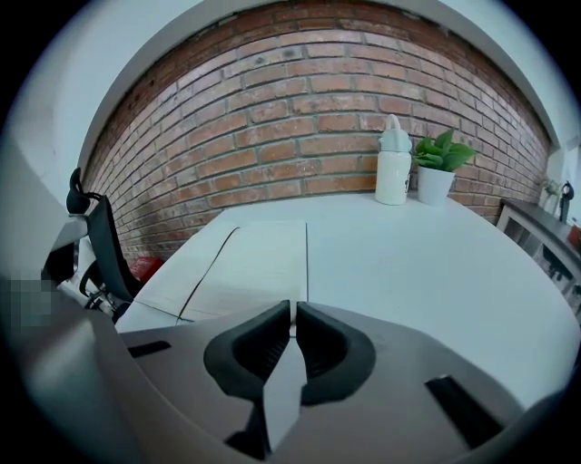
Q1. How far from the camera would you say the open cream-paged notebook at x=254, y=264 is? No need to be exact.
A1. about 195 mm

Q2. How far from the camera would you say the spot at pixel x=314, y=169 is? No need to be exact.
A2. about 392 mm

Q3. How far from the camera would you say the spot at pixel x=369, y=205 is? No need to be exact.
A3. about 326 mm

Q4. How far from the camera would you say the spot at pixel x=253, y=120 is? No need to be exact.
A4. about 329 mm

